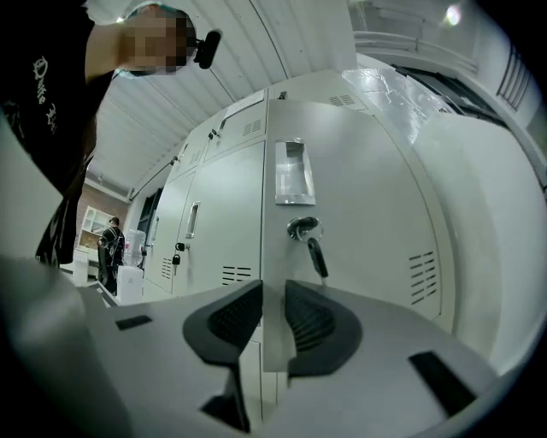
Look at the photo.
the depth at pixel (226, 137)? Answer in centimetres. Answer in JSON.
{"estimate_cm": 42.4}
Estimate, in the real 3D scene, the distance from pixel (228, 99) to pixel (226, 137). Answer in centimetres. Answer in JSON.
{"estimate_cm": 150.6}
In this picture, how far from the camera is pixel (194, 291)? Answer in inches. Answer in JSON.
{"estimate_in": 9.9}
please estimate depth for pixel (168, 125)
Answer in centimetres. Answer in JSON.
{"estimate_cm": 143.7}
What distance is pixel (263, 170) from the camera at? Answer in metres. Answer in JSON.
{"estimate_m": 0.284}
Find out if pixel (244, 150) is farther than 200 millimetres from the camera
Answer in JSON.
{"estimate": true}
